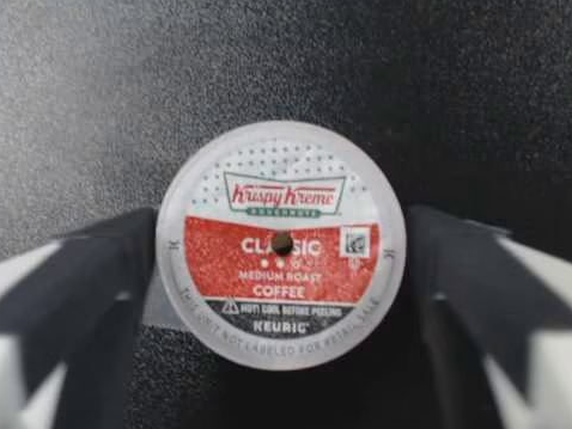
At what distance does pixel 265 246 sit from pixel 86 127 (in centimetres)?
6.6

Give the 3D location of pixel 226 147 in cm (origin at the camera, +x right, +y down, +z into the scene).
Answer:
(-1.2, -1.3, 15.0)

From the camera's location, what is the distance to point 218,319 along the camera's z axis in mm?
149

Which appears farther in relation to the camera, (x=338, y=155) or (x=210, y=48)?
(x=210, y=48)

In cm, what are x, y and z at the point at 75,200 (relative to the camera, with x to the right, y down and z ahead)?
(-5.2, -0.4, 18.9)

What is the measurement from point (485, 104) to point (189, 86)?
7.3 cm

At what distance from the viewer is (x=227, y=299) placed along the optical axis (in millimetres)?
150

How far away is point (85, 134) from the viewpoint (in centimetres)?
19.0

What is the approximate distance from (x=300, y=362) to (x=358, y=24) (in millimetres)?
88

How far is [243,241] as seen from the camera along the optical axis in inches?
5.95

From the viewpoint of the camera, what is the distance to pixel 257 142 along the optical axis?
0.493 ft

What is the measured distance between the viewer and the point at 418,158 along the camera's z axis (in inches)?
7.40

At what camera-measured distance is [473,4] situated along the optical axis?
190 millimetres

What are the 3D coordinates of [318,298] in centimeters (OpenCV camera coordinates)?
(0.6, 1.7, 15.0)

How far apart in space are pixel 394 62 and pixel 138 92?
0.06 m

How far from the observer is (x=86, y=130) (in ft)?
0.62

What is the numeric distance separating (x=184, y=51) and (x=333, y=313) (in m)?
0.08

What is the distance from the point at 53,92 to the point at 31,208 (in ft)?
0.10

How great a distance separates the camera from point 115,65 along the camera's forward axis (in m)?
0.19

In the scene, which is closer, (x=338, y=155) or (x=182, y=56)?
(x=338, y=155)

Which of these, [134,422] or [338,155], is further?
[134,422]
